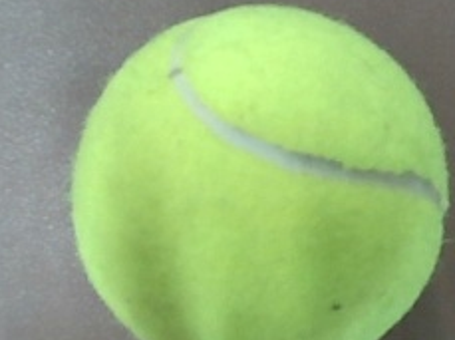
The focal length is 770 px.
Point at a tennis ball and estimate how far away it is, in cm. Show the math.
Location: (259, 173)
Edges: (72, 194), (446, 194)
Size in pixels = 446 − 72 = 374 px
Physical size ≈ 6.4 cm
Depth = focal length × physical size ÷ size in pixels = 770 × 6.4 ÷ 374 = 13.2 cm
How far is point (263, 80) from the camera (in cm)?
12.1
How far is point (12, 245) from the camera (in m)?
0.157
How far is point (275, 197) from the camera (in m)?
0.121
